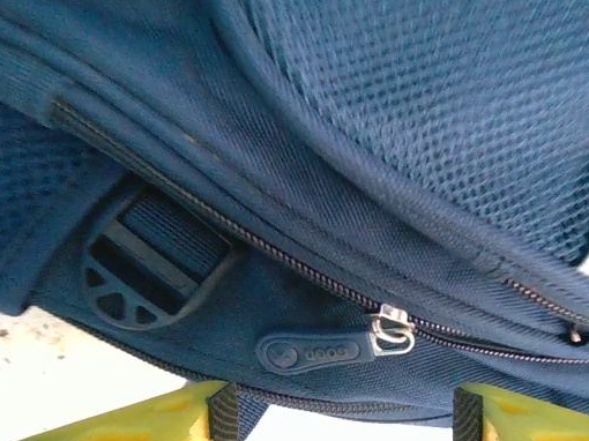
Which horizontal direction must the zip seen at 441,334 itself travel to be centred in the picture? Left
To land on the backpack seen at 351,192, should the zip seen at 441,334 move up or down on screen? Up
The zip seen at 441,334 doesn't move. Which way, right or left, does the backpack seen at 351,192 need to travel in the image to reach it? Right
